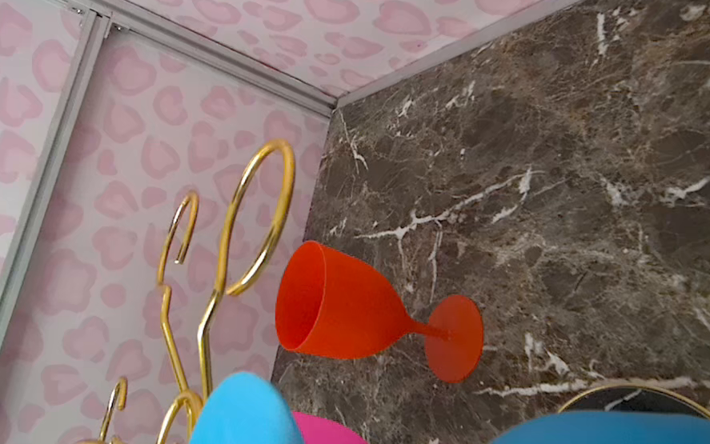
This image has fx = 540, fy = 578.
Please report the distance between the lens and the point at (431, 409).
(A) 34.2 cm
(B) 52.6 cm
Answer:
(B)
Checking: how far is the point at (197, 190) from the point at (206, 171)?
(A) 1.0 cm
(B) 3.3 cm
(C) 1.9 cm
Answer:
(B)
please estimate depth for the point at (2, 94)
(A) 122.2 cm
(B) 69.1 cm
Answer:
(B)
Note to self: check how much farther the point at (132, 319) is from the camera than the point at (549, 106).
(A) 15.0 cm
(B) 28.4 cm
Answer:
(B)
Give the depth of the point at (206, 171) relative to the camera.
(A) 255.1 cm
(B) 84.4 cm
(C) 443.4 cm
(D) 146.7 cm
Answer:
(B)
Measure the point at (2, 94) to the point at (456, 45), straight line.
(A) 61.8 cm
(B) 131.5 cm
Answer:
(A)
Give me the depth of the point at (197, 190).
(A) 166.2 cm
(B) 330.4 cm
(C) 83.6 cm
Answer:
(C)
